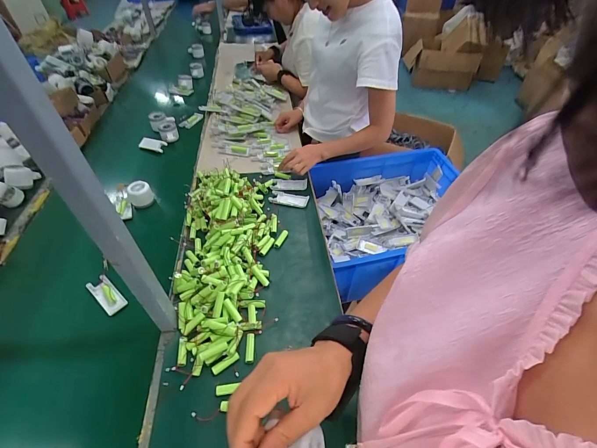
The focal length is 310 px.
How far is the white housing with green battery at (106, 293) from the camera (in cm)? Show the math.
Opposite edges: (89, 282), (115, 314)
Physical size ≈ 8.8 cm
Apparent size = √((115 - 89)² + (314 - 282)²) = 41 px
Distance from the camera = focal length × physical size / apparent size = 310 × 8.8 / 41 = 66.5 cm
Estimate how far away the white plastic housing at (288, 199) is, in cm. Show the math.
Opposite edges: (268, 197), (307, 203)
Physical size ≈ 10.7 cm
Apparent size = √((307 - 268)² + (203 - 197)²) = 39 px
Distance from the camera = focal length × physical size / apparent size = 310 × 10.7 / 39 = 85.1 cm
